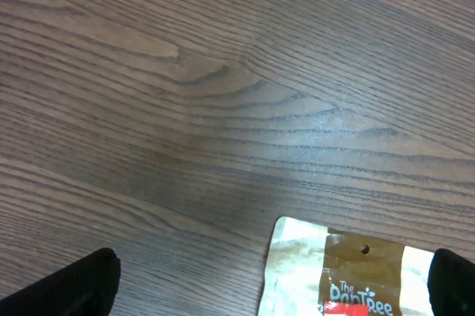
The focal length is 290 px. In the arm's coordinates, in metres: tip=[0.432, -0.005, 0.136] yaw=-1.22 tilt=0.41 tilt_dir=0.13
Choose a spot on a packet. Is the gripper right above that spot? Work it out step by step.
Packet: at (332, 265)
Going straight down, the gripper lands at: (252, 193)
Error right in the image ~ 0.067 m
Error up in the image ~ -0.061 m
Image right, in the arm's axes = (cos(yaw), sin(yaw)) = (cos(-1.22), sin(-1.22)) = (0.344, -0.939)
Image up, in the arm's axes = (-sin(yaw), cos(yaw)) = (0.939, 0.344)
Move = error right * image right + error up * image up = 0.067 * (0.344, -0.939) + (-0.061) * (0.939, 0.344) = (-0.034, -0.084) m
Target = tip + move = (0.432, -0.005) + (-0.034, -0.084) = (0.398, -0.089) m
Distance to move = sqrt((-0.034)**2 + (-0.084)**2) = 0.091 m
Lined up (within 0.02 m)? 0.091 >= 0.02, so no
